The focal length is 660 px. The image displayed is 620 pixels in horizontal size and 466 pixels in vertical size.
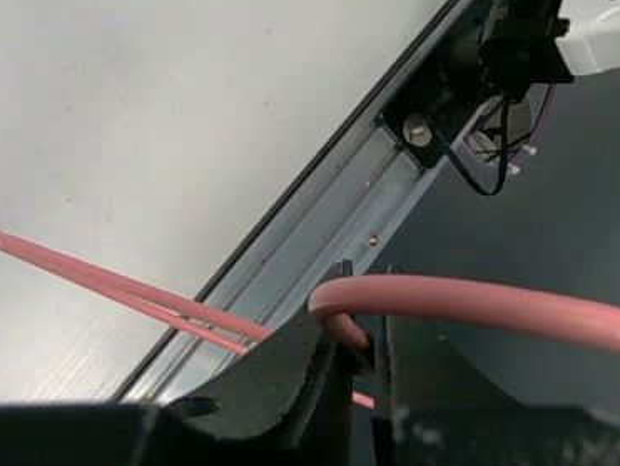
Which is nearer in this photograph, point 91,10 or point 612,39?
point 612,39

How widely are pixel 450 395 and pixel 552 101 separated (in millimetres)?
637

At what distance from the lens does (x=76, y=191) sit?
45.6 cm

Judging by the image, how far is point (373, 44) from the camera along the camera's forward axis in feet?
1.83

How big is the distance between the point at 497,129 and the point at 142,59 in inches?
12.74

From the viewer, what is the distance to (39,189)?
0.45 metres

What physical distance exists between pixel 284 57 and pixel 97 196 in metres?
0.18

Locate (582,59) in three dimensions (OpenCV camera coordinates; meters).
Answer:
(0.196, -0.125, 0.447)

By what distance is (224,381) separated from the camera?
0.283 feet

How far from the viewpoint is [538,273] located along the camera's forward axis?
0.63 metres

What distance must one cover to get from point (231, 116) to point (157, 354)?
0.592 ft

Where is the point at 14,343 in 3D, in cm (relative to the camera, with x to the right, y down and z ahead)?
(-18.3, 6.8, 43.8)

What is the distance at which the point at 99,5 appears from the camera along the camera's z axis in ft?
1.52

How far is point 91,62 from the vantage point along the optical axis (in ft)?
1.51

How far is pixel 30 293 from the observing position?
0.44 m

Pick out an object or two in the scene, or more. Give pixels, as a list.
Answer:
- bare pink hanger [530,304]

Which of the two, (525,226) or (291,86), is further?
(525,226)

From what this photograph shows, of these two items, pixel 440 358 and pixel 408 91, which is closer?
pixel 440 358
